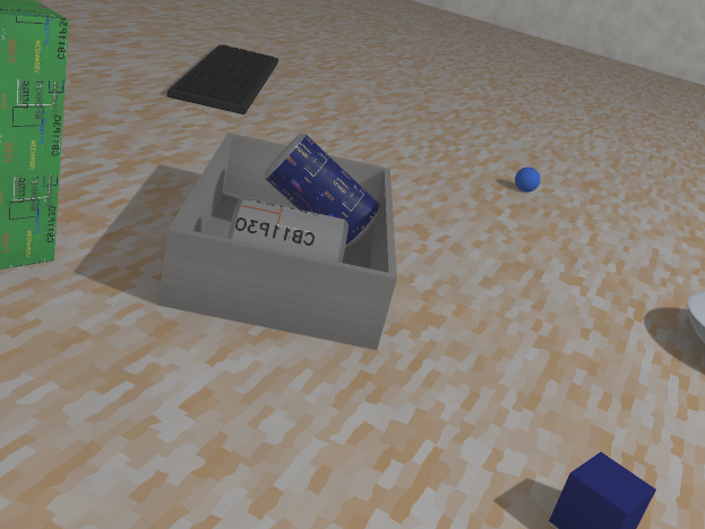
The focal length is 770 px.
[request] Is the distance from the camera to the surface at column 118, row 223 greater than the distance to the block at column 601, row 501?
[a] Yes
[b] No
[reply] [a] Yes
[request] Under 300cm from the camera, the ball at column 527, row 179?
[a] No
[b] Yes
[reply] [b] Yes
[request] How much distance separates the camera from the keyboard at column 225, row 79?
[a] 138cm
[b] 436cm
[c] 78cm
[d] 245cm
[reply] [a] 138cm
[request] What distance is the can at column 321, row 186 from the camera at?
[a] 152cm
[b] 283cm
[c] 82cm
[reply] [c] 82cm
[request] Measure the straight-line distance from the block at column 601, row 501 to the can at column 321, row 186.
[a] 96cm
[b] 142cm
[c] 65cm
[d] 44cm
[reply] [d] 44cm
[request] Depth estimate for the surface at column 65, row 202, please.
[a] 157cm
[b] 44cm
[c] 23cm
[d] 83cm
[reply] [d] 83cm
